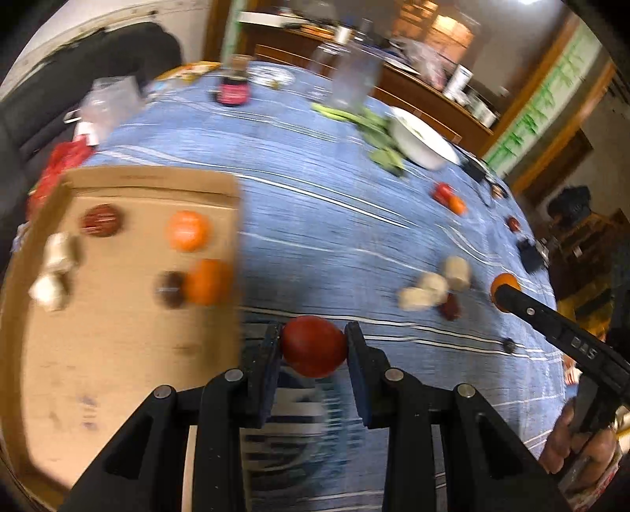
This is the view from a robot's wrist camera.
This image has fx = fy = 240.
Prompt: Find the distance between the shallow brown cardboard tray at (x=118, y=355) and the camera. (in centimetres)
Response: It's about 12.1 cm away.

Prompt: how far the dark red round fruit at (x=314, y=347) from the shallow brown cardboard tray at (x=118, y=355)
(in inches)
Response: Estimated: 5.6 in.

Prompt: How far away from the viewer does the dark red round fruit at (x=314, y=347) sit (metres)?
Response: The camera is 0.103 m from the dark red round fruit at (x=314, y=347).

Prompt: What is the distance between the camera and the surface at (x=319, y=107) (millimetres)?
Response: 369 mm or so.

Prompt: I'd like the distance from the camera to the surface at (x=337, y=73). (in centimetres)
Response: 32.6 cm from the camera.

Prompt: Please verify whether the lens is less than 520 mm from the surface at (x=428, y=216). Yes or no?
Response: Yes

